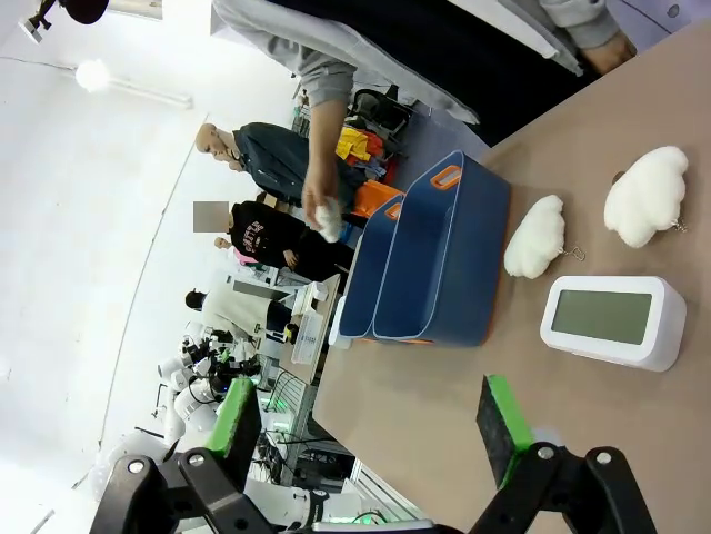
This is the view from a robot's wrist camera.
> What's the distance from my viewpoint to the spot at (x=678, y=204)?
0.26 meters
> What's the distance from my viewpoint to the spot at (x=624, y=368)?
0.30 meters
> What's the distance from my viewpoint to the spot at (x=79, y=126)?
3.70 meters
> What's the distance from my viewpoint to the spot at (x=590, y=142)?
0.42 meters
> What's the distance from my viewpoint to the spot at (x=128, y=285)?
3.94 meters
